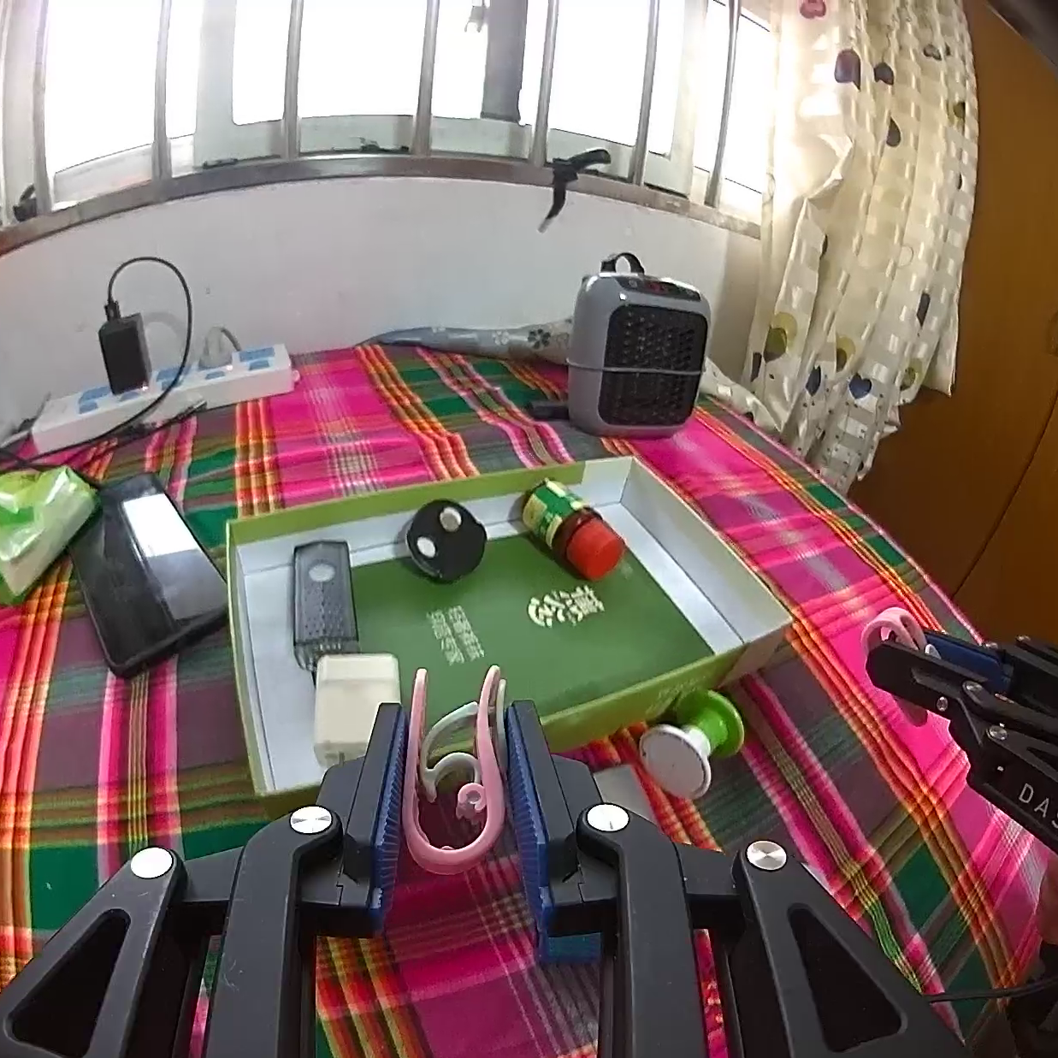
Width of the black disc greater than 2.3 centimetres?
Yes
